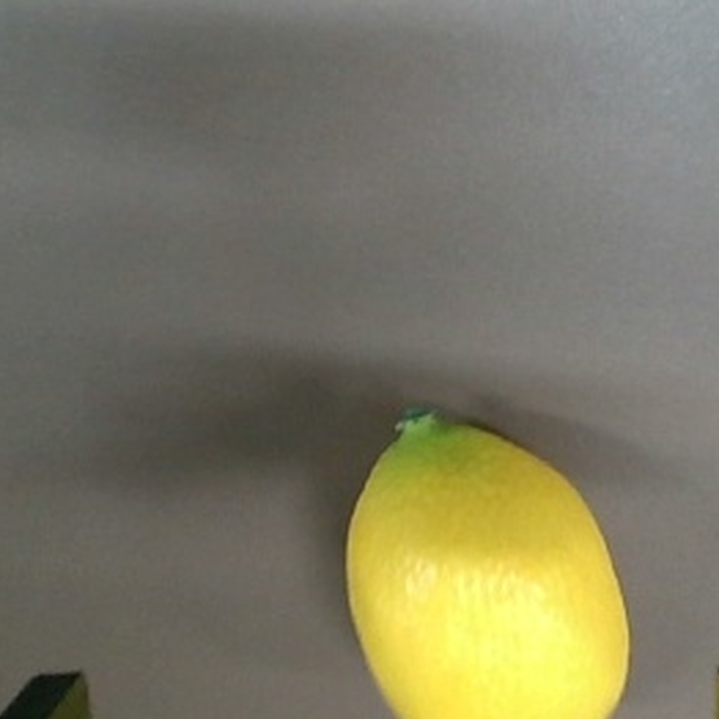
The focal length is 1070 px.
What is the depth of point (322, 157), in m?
0.264
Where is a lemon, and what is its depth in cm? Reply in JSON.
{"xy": [489, 596], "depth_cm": 23.3}
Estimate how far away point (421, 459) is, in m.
0.253
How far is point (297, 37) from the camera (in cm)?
25.4
